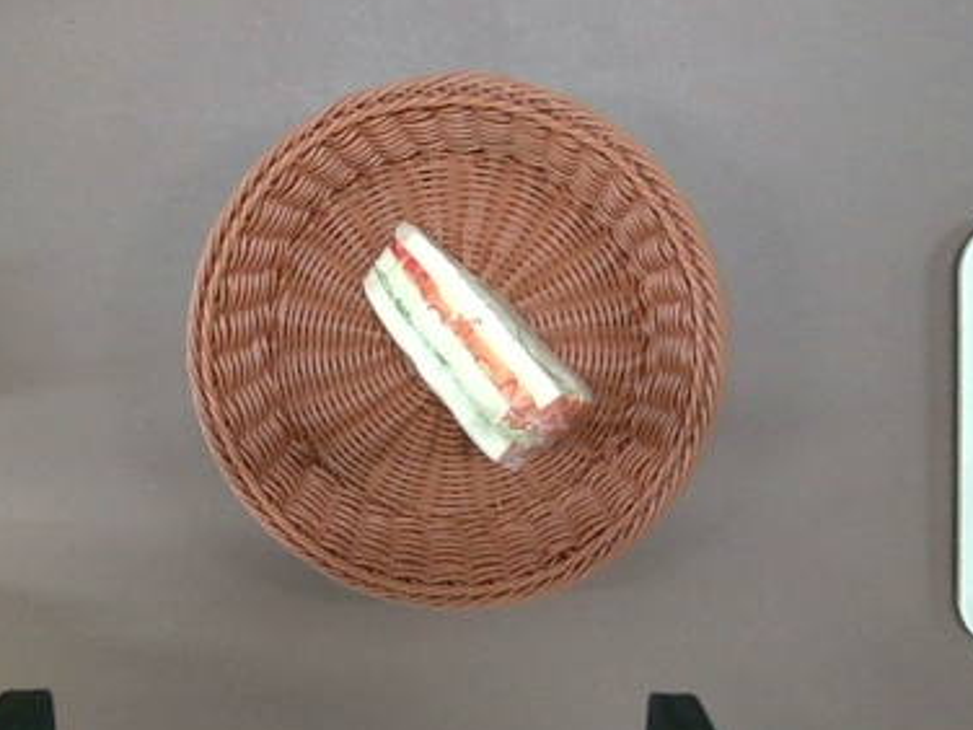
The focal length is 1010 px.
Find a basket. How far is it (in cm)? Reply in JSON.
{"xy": [337, 449], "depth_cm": 60.5}
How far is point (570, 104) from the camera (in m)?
0.520
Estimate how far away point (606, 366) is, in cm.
58.7
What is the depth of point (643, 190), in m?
0.527
